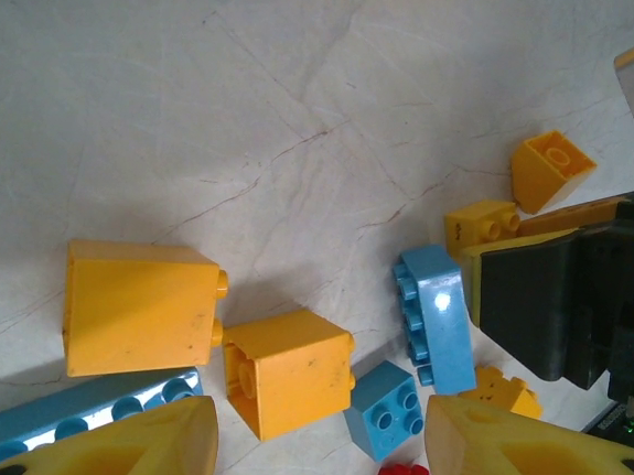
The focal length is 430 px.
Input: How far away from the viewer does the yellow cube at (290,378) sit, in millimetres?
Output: approx. 149 millimetres
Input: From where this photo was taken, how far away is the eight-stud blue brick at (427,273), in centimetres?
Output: approx. 18.3 centimetres
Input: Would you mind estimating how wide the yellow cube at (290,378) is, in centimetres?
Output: approx. 5.1 centimetres
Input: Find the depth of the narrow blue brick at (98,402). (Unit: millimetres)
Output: approx. 131 millimetres
